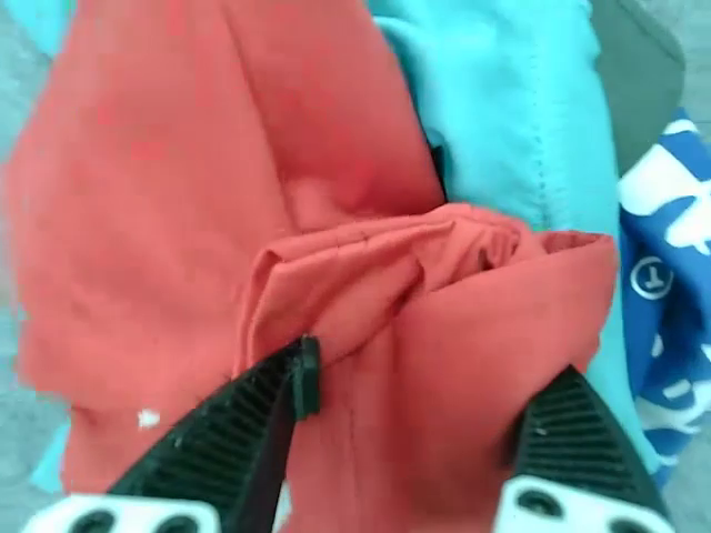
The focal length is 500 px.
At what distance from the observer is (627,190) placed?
14.3cm

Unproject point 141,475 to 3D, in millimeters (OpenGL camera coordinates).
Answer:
(-32, -34, -81)

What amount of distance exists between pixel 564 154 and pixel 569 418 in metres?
0.068

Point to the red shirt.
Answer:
[223, 200]

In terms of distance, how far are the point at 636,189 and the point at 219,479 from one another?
0.129 m

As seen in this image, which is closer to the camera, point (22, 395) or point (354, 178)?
point (354, 178)

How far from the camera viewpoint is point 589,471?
0.081m

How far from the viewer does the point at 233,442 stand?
91 millimetres

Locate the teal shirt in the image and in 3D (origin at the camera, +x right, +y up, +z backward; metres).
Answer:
(522, 100), at (0.046, 0.041, -0.130)

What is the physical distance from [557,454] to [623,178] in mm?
92

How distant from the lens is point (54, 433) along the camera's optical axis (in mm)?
206

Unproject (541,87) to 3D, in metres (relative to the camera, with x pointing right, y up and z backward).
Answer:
(0.050, 0.044, -0.129)

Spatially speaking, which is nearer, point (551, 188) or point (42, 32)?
point (551, 188)

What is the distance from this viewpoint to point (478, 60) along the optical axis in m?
0.130

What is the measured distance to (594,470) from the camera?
0.081 m

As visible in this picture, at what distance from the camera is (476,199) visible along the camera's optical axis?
132mm

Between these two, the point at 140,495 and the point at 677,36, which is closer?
the point at 140,495

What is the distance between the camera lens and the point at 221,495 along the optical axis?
0.265 ft
